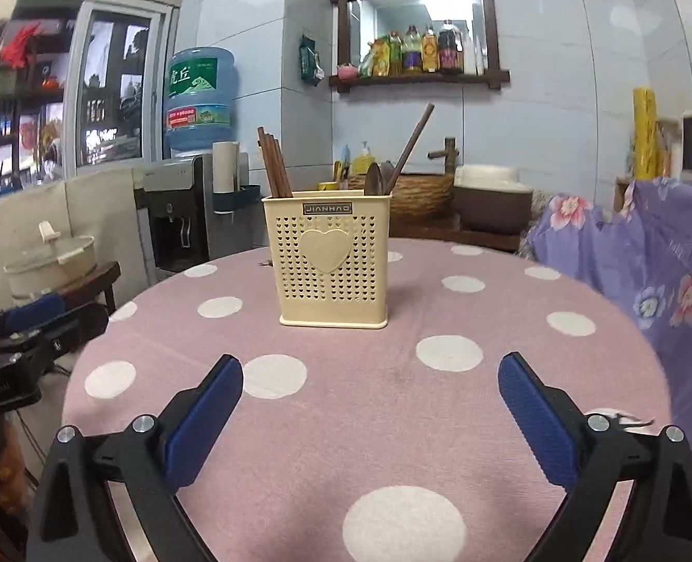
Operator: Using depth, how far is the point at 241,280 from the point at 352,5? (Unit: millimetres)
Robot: Estimated: 1415 millimetres.
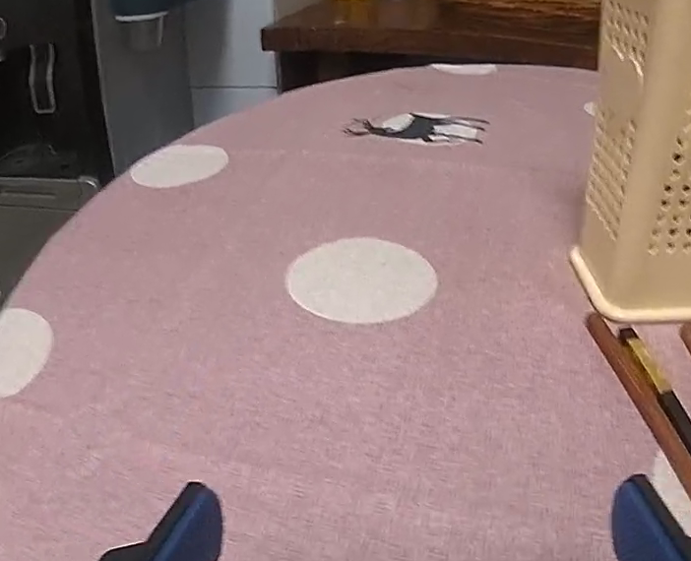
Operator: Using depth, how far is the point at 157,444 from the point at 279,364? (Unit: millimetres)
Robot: Estimated: 59 millimetres.
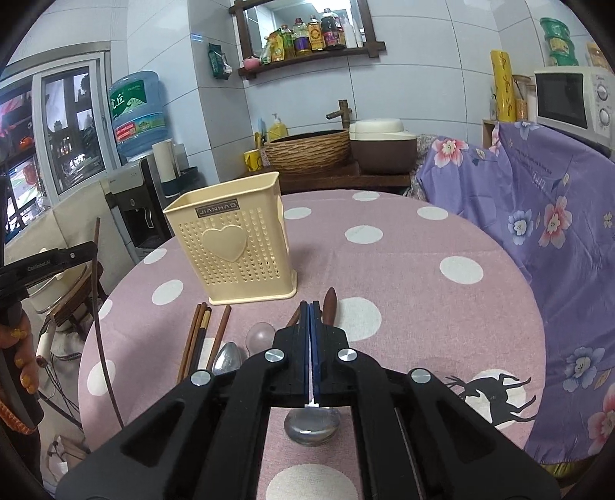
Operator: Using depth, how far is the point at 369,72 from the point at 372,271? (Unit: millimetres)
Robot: Estimated: 1083 millimetres.
